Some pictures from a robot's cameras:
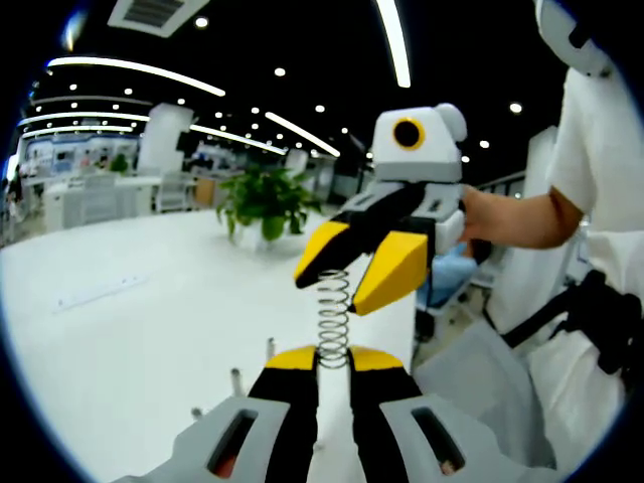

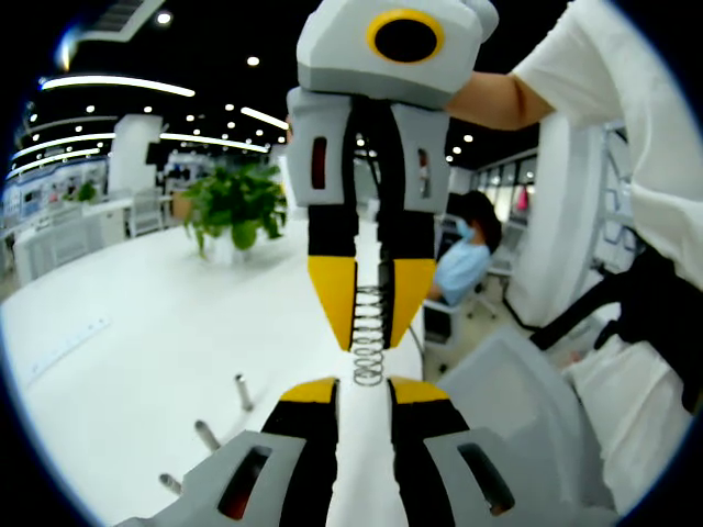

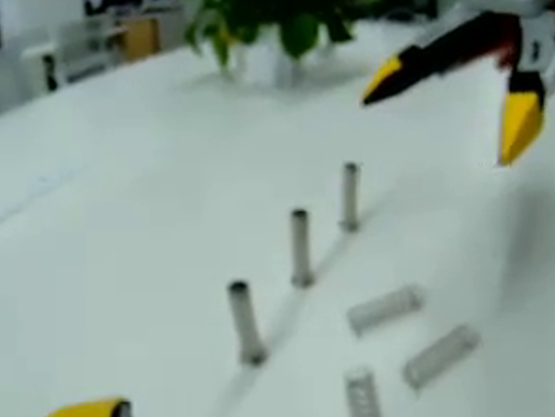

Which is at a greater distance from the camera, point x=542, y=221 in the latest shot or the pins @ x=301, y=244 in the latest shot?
Point x=542, y=221 in the latest shot
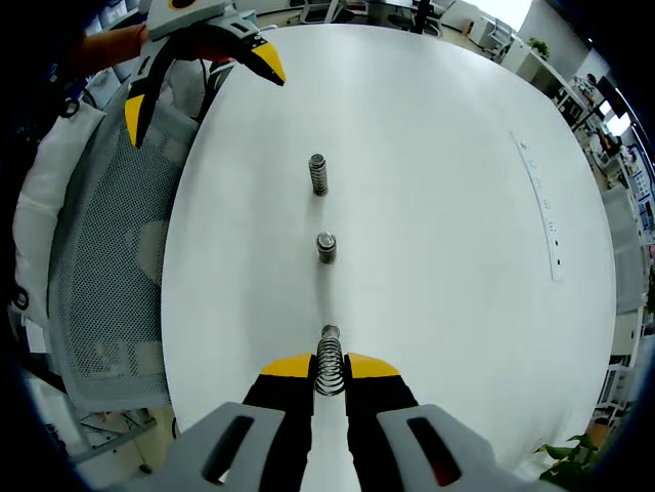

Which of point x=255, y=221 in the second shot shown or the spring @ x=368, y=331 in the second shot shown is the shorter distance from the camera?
The spring @ x=368, y=331 in the second shot shown
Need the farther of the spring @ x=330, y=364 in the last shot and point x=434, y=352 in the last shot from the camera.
Point x=434, y=352 in the last shot
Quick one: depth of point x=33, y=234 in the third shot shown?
Approx. 36.0 cm
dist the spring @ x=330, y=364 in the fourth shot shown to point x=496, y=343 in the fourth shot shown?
Approx. 22.5 cm
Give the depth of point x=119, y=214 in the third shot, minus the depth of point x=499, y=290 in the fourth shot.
17.5 cm
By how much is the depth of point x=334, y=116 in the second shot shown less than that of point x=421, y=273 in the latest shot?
11.6 cm
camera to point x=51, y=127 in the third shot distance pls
Approx. 66.9 cm
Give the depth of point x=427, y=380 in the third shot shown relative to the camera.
Approx. 19.8 cm
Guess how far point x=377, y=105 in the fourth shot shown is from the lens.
Approx. 26.3 cm
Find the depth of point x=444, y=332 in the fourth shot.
Approx. 19.7 cm
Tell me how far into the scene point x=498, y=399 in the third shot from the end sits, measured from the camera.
Approx. 20.1 cm
